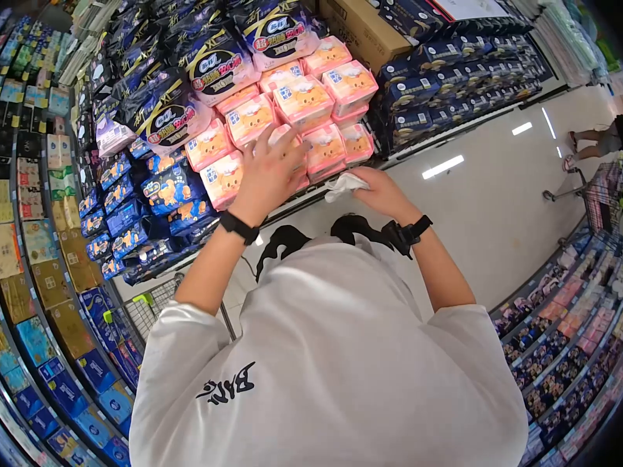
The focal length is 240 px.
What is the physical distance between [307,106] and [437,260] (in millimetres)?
381

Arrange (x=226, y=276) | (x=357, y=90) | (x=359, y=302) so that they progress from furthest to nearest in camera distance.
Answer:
1. (x=357, y=90)
2. (x=226, y=276)
3. (x=359, y=302)

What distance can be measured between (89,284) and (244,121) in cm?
217.8

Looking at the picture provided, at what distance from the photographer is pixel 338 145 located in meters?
0.54

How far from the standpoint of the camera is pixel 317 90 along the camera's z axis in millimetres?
434

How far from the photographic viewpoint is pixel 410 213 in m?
0.41

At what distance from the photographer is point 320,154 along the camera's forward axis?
0.53 m

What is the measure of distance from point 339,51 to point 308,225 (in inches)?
44.07

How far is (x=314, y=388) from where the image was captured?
0.18 metres

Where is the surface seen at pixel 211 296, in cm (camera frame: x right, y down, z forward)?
(-16.3, 10.4, 35.9)

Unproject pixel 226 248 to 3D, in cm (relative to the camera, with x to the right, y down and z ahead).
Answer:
(-13.2, 2.3, 35.8)

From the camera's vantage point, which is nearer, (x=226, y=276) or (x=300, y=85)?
(x=226, y=276)

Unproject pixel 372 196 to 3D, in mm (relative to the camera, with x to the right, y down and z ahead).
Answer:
(112, -66, 425)

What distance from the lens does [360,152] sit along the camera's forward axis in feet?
2.02

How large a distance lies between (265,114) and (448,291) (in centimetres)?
48.3

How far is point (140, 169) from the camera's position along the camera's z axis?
49.7 cm

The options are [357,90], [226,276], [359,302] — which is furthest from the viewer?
[357,90]

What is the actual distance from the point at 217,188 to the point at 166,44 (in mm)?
354

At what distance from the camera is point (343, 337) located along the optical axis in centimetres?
23.8

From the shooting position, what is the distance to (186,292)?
346 mm

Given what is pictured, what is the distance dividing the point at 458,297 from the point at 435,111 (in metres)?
0.55

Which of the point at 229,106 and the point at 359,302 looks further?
the point at 229,106
